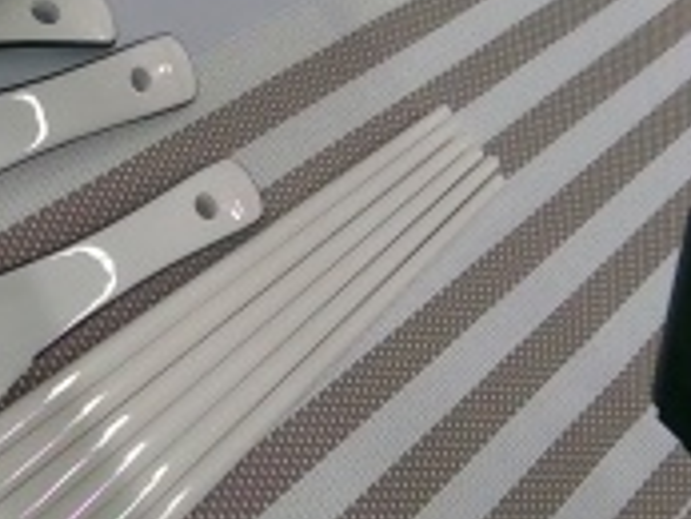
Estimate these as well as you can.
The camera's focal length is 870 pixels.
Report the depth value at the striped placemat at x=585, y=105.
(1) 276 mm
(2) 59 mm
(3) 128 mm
1
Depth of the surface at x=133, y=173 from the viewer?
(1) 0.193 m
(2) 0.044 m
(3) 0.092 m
1
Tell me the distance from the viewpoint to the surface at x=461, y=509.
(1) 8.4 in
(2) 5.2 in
1
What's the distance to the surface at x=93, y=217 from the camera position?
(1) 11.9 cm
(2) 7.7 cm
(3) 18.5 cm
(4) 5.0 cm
3
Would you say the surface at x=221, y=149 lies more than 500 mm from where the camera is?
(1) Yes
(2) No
2
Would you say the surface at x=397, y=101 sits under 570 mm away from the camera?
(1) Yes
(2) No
1
